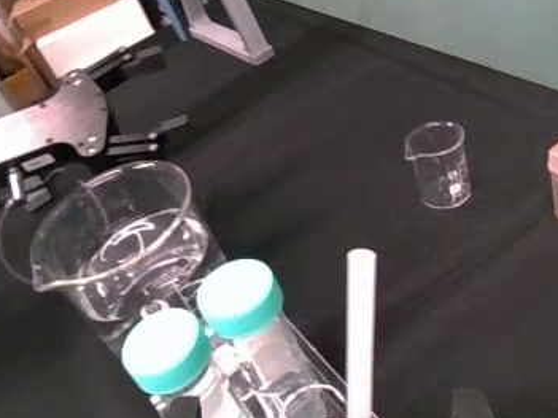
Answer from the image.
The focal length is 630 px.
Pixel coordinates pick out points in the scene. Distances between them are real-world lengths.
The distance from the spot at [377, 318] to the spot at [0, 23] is 234 centimetres.
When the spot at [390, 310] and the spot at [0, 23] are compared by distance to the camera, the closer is the spot at [390, 310].
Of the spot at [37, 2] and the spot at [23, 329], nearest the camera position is the spot at [23, 329].
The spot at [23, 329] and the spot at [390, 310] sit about 28 centimetres from each other.
